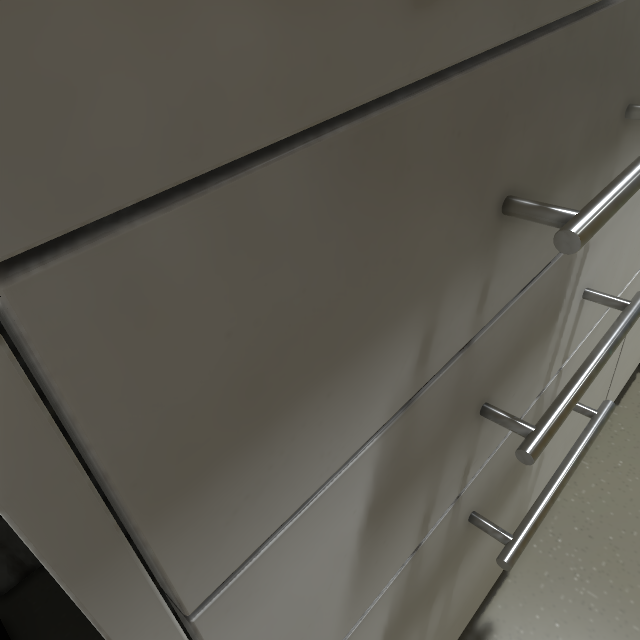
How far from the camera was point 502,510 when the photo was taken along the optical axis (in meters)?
0.49

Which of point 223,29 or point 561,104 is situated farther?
point 561,104

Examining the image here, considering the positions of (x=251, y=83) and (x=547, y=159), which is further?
(x=547, y=159)

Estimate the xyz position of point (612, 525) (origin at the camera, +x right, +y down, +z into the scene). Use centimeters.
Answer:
(44.3, 31.2, 79.1)

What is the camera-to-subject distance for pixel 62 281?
0.11 m

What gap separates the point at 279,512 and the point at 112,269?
4.95 inches

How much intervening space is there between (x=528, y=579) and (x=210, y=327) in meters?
0.78

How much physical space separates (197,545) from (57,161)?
0.420ft

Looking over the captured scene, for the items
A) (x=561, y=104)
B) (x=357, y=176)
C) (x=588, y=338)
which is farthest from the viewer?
(x=588, y=338)

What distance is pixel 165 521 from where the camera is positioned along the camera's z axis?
0.514ft

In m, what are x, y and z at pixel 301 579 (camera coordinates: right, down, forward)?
(-0.008, 0.118, 0.236)

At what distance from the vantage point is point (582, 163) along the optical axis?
31.2cm

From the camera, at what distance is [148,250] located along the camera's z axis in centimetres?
12.0

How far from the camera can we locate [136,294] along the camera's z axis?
0.400 feet

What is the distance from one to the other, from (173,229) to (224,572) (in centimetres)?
13.1

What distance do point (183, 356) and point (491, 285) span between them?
18.9 cm

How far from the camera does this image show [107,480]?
136 millimetres

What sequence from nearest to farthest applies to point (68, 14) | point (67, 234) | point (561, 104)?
point (68, 14) → point (67, 234) → point (561, 104)

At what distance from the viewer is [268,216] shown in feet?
0.47

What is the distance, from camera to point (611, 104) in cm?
31.3

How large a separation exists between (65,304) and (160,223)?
2.7cm

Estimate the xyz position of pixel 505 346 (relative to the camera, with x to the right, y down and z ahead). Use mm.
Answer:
(117, 17, 328)

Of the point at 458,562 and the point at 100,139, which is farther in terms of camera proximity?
the point at 458,562
